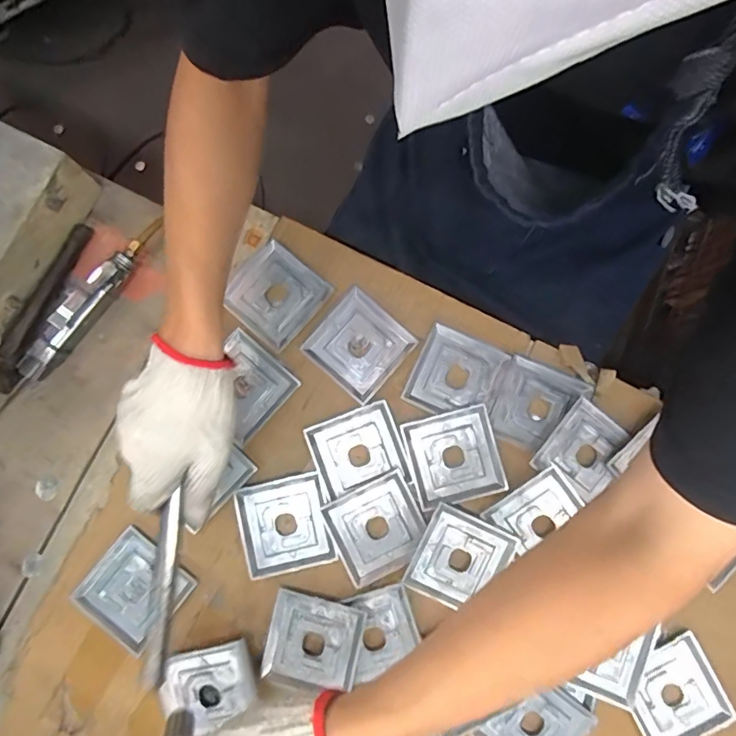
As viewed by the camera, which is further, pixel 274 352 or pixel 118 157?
pixel 118 157

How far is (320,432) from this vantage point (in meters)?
0.510

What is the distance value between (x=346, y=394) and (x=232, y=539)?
18.6 centimetres

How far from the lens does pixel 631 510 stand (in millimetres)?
292

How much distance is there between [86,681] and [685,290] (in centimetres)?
111.2

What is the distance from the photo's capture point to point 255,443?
0.504 meters

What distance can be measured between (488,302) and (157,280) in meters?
0.365

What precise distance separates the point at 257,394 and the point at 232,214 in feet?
0.621

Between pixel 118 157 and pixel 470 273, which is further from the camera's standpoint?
pixel 118 157

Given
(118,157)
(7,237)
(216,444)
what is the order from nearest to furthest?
(216,444)
(7,237)
(118,157)

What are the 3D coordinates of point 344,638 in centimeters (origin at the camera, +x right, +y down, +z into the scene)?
(-2.3, 26.1, 48.3)

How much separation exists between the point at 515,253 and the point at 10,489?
1.910 feet

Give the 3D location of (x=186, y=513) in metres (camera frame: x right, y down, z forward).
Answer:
(-0.146, 0.117, 0.402)

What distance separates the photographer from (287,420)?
0.512m

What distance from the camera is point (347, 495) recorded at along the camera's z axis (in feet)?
1.636

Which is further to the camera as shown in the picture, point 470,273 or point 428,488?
point 470,273

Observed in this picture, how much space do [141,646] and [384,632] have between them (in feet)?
0.775

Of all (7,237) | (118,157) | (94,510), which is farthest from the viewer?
(118,157)

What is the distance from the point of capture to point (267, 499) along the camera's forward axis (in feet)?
1.642

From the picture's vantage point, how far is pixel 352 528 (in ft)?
1.639

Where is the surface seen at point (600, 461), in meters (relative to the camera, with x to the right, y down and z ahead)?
(0.239, 0.096, 0.512)

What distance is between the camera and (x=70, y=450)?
51.3cm

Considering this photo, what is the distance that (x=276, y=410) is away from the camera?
1.677ft
